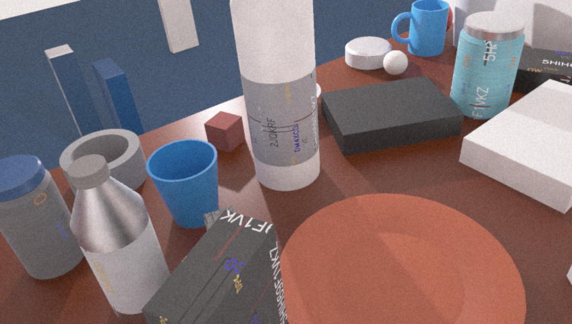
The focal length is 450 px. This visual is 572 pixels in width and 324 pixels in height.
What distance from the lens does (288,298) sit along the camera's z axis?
1.419ft

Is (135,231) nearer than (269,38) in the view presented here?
Yes

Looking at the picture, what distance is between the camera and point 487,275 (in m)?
0.441

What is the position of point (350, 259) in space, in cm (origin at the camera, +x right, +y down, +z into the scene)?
(6.9, 10.4, 48.0)

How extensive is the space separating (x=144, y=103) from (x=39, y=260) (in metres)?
2.287

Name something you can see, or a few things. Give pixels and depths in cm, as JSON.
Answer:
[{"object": "ball", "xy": [395, 62], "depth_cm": 78.2}, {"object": "bottle", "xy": [116, 237], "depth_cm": 37.6}, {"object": "jar", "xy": [36, 219], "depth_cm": 44.5}, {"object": "mug", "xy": [424, 27], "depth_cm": 82.9}]

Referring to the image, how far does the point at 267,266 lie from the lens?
0.999 feet

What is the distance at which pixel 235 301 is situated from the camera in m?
0.272

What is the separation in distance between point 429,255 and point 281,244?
0.161 meters

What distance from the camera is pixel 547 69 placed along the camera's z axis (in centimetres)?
69.9

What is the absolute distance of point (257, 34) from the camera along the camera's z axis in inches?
18.05

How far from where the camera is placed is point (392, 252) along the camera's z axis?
0.484 metres

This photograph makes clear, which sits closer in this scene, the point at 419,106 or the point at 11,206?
the point at 11,206

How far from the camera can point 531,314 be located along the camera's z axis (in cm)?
41.7

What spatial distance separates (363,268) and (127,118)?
1833mm

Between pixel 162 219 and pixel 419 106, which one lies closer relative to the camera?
pixel 162 219

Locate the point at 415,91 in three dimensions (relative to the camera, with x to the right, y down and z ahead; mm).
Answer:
(198, -108, 686)

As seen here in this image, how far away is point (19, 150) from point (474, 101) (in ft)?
7.779
